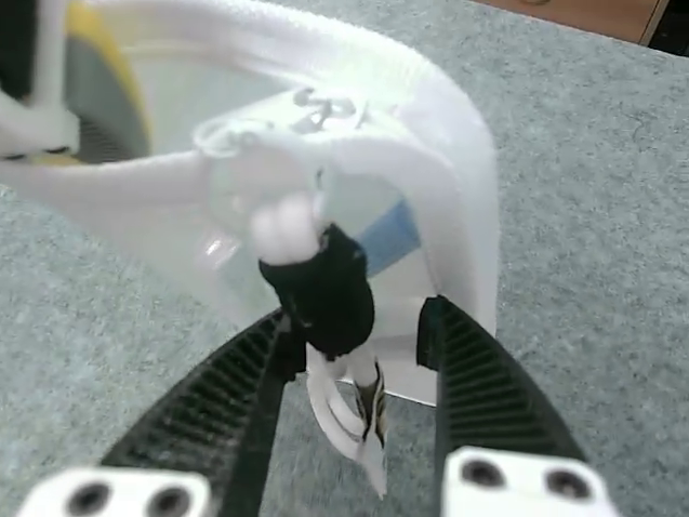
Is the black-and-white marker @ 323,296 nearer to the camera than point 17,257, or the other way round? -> That's the black-and-white marker @ 323,296.
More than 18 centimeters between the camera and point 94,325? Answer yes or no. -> Yes.
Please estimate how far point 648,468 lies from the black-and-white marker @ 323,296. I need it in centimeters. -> approx 20.6 centimeters
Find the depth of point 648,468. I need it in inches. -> 9.2 inches, roughly.
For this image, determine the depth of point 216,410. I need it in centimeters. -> It's about 9.6 centimeters away.
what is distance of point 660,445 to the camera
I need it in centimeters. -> Roughly 23.7 centimeters.
